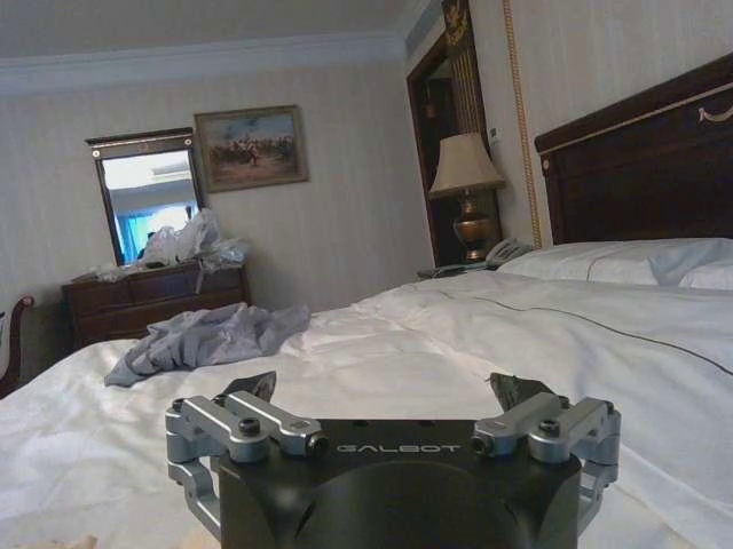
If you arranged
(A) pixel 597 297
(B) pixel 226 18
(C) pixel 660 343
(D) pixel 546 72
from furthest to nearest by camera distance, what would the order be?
(B) pixel 226 18 > (D) pixel 546 72 > (A) pixel 597 297 > (C) pixel 660 343

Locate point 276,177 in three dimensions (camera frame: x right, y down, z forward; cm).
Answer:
(-69.3, -80.9, 364.8)

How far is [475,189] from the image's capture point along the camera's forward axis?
8.193ft

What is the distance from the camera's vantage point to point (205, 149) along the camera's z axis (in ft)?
11.529

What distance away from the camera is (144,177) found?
133.85 inches

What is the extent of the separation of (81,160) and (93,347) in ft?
7.827

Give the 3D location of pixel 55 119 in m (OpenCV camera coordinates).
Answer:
(-2.266, -1.167, 3.279)

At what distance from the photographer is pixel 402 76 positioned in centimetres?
383.3

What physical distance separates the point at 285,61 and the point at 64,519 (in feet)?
12.221

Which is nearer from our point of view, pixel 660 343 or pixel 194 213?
pixel 660 343

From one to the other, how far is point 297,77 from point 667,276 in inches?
127.24

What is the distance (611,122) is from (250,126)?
106.58 inches

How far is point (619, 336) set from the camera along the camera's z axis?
625 millimetres

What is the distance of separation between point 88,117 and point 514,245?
125.55 inches

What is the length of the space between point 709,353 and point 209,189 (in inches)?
138.27

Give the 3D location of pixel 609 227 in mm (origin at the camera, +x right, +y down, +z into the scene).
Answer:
(1018, -205, 1826)

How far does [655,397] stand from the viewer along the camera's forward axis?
470 mm

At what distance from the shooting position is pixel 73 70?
10.778ft

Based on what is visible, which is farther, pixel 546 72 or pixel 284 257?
pixel 284 257

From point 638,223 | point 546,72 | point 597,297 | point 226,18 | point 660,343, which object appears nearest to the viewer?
point 660,343

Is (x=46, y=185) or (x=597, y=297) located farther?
(x=46, y=185)

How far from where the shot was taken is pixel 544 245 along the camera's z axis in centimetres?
235.4

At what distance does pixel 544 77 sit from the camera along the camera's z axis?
6.926ft
